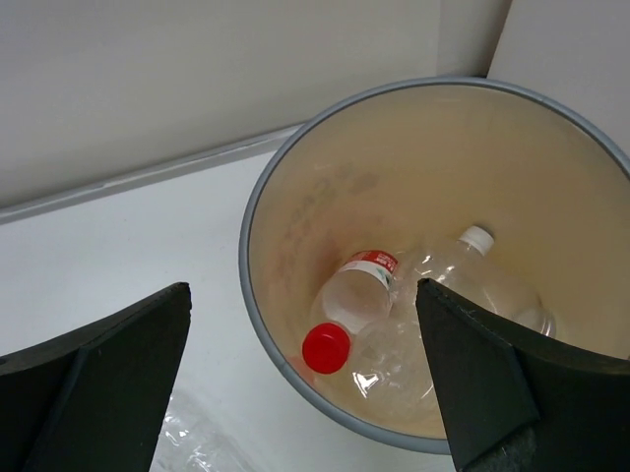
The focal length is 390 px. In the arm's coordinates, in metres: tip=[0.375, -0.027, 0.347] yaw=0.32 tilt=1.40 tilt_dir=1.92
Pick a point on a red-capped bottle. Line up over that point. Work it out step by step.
Red-capped bottle: at (344, 305)
Spot straight below the gripper: (348, 361)
Offset right in the picture: about -0.010 m
Offset up in the picture: about 0.064 m
Picture right, in the arm's axes = (cos(yaw), sin(yaw)) = (cos(0.32), sin(0.32)) = (0.949, 0.315)
Picture up, in the arm's axes = (-sin(yaw), cos(yaw)) = (-0.315, 0.949)
Move = offset right * picture right + offset up * picture up = -0.010 * (0.949, 0.315) + 0.064 * (-0.315, 0.949) = (-0.030, 0.058) m
Target = tip + move = (0.375, -0.027) + (-0.030, 0.058) = (0.345, 0.031) m
Length of the move = sqrt((-0.030)^2 + 0.058^2) = 0.065 m
Lined up before moving (within 0.02 m)? 0.065 >= 0.02, so no
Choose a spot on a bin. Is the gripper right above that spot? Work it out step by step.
Bin: at (258, 246)
Spot straight below the gripper: (348, 361)
Offset right in the picture: about -0.051 m
Offset up in the picture: about 0.069 m
Picture right, in the arm's axes = (cos(yaw), sin(yaw)) = (cos(0.32), sin(0.32)) = (0.949, 0.315)
Picture up, in the arm's axes = (-sin(yaw), cos(yaw)) = (-0.315, 0.949)
Move = offset right * picture right + offset up * picture up = -0.051 * (0.949, 0.315) + 0.069 * (-0.315, 0.949) = (-0.070, 0.049) m
Target = tip + move = (0.375, -0.027) + (-0.070, 0.049) = (0.305, 0.022) m
Length of the move = sqrt((-0.070)^2 + 0.049^2) = 0.085 m
Lined up (within 0.02 m)? 0.085 >= 0.02, so no
